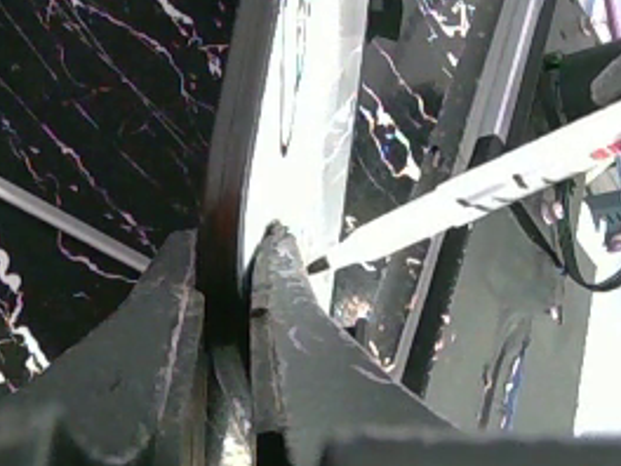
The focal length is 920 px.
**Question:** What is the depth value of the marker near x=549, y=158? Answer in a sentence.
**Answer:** From the viewpoint of this photo, the marker near x=549, y=158 is 19.7 centimetres away.

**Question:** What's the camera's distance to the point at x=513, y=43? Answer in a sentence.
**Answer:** Seen from the camera, the point at x=513, y=43 lies at a depth of 53.1 centimetres.

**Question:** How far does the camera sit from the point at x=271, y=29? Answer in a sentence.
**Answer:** Measured from the camera, the point at x=271, y=29 is 12.2 centimetres away.

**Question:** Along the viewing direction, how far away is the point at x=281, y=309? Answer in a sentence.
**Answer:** The distance from the camera to the point at x=281, y=309 is 11.2 centimetres.

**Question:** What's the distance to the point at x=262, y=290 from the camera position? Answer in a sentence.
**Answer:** Along the camera's viewing axis, the point at x=262, y=290 is 11.9 centimetres out.

